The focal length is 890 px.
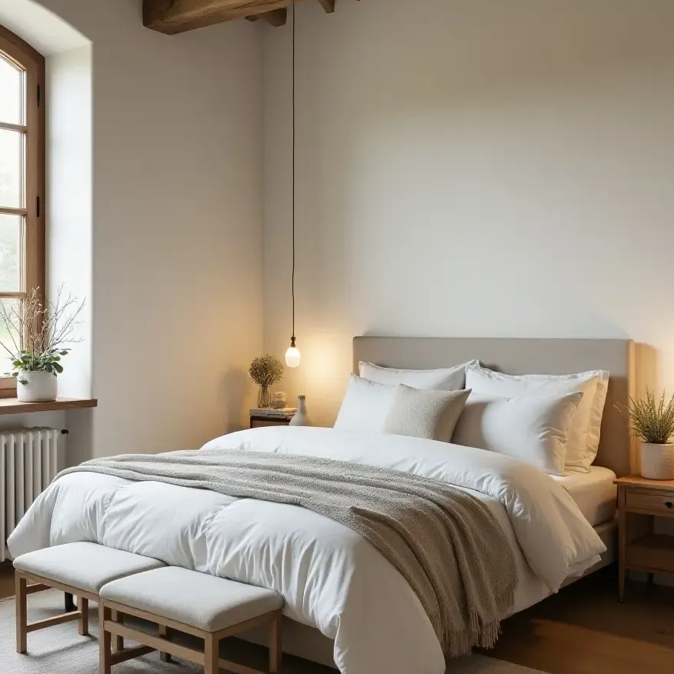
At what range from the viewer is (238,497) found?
3277 millimetres

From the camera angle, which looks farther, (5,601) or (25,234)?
(25,234)

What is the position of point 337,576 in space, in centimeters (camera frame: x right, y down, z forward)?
(0, 74, 277)

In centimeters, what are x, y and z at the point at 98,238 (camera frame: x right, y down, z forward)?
(-132, -54, 495)

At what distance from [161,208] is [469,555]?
307cm

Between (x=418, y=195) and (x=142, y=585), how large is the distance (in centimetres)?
305

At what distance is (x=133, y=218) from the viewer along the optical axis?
516 cm

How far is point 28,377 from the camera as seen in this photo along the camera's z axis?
4675mm

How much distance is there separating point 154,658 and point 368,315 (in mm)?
2686

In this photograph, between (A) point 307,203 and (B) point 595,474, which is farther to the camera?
(A) point 307,203

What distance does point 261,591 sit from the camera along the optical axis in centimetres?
288

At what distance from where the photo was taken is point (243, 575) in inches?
118

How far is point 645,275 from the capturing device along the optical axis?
4370 mm

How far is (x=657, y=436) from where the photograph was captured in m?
4.08

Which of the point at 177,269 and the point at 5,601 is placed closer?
the point at 5,601

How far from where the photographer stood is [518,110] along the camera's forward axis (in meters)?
4.82

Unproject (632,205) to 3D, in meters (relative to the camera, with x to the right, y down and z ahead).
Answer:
(1.47, -0.65, 4.42)

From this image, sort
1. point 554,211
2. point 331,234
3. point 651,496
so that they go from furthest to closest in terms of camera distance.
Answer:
1. point 331,234
2. point 554,211
3. point 651,496

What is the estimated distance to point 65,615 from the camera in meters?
3.53

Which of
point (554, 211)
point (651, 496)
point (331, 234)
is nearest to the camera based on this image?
point (651, 496)

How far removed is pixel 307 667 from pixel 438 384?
6.10ft

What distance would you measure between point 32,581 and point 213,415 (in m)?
2.38

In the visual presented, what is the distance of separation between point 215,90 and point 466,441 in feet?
9.35
